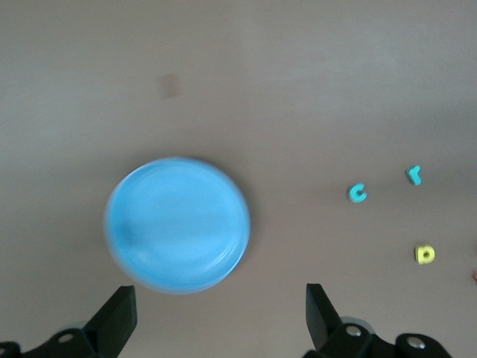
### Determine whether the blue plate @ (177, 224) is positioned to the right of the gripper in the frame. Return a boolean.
False

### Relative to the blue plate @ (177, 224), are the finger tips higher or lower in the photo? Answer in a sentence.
In the photo, the finger tips appear lower than the blue plate @ (177, 224).

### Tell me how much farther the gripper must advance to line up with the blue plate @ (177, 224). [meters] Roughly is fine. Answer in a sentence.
In the pointing direction, the distance still to close between the jaws and the blue plate @ (177, 224) is 0.26 m.

